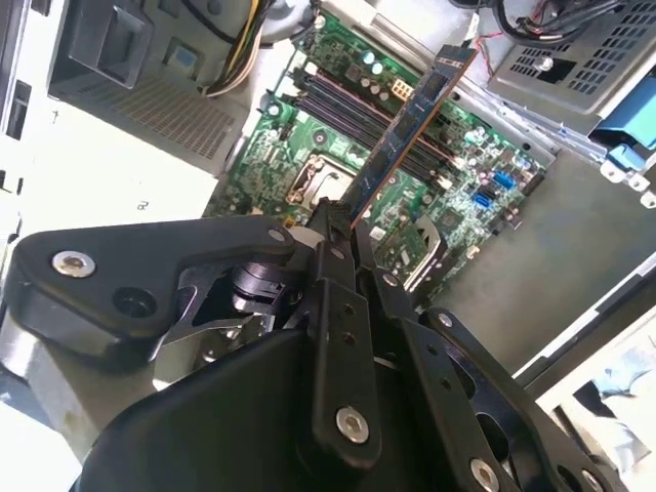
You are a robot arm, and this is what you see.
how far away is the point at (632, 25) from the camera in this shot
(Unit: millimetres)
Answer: 218mm
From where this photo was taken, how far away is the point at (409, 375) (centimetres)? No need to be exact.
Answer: 8cm
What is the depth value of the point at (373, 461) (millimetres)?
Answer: 59mm
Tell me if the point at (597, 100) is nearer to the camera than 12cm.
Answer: nope
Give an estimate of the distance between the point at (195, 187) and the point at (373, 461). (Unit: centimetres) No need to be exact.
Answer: 17cm
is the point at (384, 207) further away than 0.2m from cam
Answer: yep
